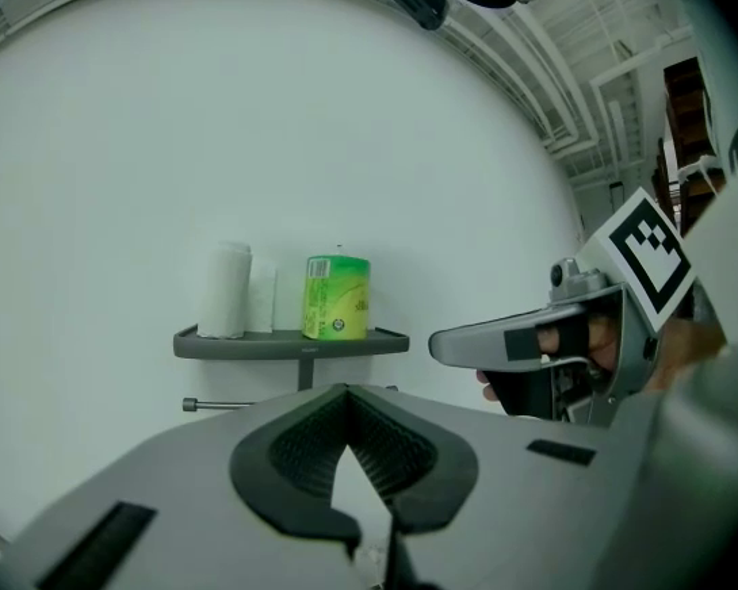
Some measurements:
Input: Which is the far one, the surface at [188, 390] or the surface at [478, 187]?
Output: the surface at [478, 187]
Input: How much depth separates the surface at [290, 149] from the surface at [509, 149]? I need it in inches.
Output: 18.9 inches
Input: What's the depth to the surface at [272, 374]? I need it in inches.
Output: 10.7 inches
